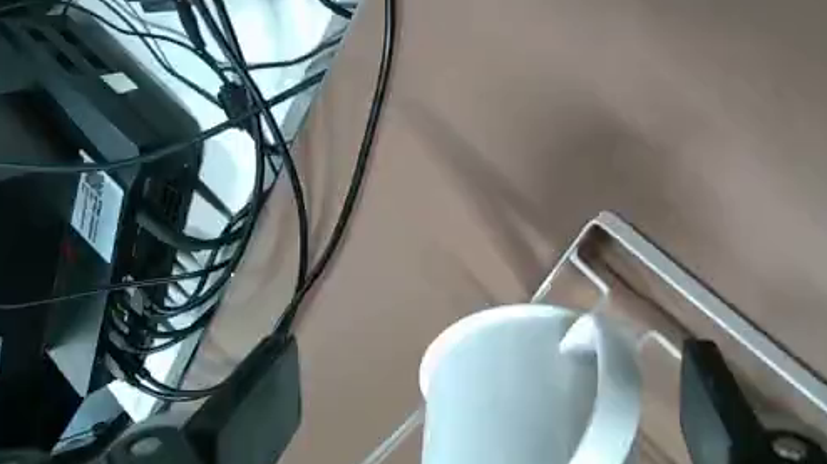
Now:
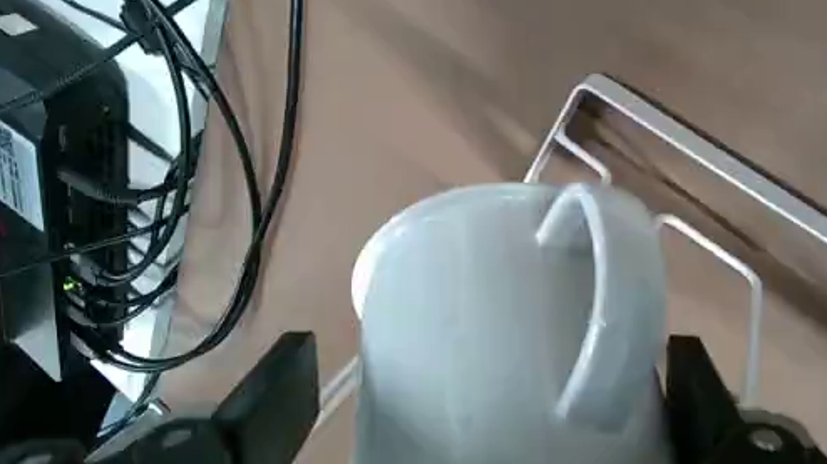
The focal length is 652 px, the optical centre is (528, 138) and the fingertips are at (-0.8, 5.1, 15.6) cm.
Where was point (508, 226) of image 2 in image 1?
[539, 339]
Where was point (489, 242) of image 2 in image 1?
[526, 349]
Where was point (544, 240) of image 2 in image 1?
[564, 350]
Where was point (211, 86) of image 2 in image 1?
[286, 160]
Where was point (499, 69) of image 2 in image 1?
[534, 193]
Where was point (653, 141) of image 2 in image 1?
[649, 273]
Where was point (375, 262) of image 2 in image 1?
[447, 360]
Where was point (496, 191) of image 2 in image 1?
[531, 311]
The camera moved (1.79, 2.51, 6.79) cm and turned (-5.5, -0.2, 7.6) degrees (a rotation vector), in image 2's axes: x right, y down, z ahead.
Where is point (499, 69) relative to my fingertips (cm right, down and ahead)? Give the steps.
In image 1: (534, 193)
Lens distortion: small
With the camera's turn undone = (534, 193) rotated by (5.5, 0.2, -7.6) degrees = (539, 129)
Shift in y = 129 - 69 = 60 px
Pixels from centre = 129 - 138 = -9 px
Depth = (focal length × move down - pixels from centre × move ahead) / shift = (652 × 2.51 - (-9) × 6.79) / 60 = (1636.52 - (-61.11)) / 60 = 1697.63 / 60 = 28.3 cm
Right of the camera = (x - centre x) × depth / focal length = (499 - 528) × 28.3 / 652 = -1.3 cm
Down from the camera = (y - centre y) × depth / focal length = (69 - 138) × 28.3 / 652 = -3.0 cm
Offset = (right, down, depth) - fingertips = (-1.3, -3.0, 28.3) - (-0.8, 5.1, 15.6) = (-0.5, -8.1, 12.7) cm
Between the fingers? no
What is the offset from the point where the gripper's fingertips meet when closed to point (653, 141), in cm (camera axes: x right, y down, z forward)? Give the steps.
In image 1: (649, 273)
Lens distortion: small
With the camera's turn undone = (649, 273) rotated by (5.5, 0.2, -7.6) degrees = (662, 192)
Shift in y = 192 - 141 = 51 px
Pixels from centre = 192 - 138 = 54 px
Depth = (focal length × move down - pixels from centre × move ahead) / shift = (652 × 2.51 - 54 × 6.79) / 51 = (1636.52 - 366.66) / 51 = 1269.86 / 51 = 24.9 cm
Right of the camera = (x - centre x) × depth / focal length = (653 - 528) × 24.9 / 652 = 4.8 cm
Down from the camera = (y - centre y) × depth / focal length = (141 - 138) × 24.9 / 652 = 0.1 cm
Offset = (right, down, depth) - fingertips = (4.8, 0.1, 24.9) - (-0.8, 5.1, 15.6) = (5.6, -5.0, 9.3) cm
Between the fingers? no
